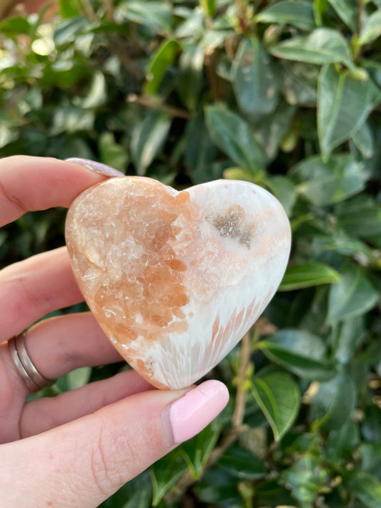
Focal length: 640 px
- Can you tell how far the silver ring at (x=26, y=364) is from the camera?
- 8.5 inches.
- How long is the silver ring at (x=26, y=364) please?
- Roughly 0.8 inches at its longest.
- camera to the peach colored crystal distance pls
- Around 7.1 inches.
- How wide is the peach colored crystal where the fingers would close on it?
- Maybe 2.4 inches.
